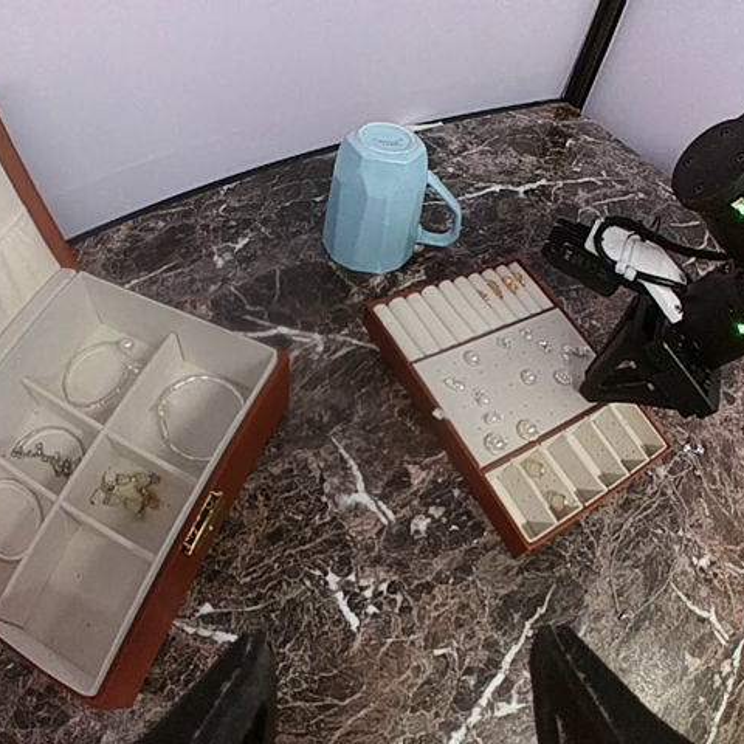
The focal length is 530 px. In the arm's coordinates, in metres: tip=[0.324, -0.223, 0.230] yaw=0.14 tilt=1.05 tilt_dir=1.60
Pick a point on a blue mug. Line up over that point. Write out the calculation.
Blue mug: pixel (372, 231)
Where the gripper would land: (337, 688)
Offset right in the image: about 0.010 m
Offset up in the image: about 0.322 m
Image right, in the arm's axes = (cos(yaw), sin(yaw)) = (cos(0.14), sin(0.14)) = (0.990, 0.140)
Image up, in the arm's axes = (-sin(yaw), cos(yaw)) = (-0.140, 0.990)
Move = offset right * image right + offset up * image up = 0.010 * (0.990, 0.140) + 0.322 * (-0.140, 0.990) = (-0.035, 0.320) m
Target = tip + move = (0.324, -0.223) + (-0.035, 0.320) = (0.289, 0.097) m
Distance to move = sqrt((-0.035)^2 + 0.320^2) = 0.322 m
Lined up before moving (within 0.02 m)? 0.322 >= 0.02, so no
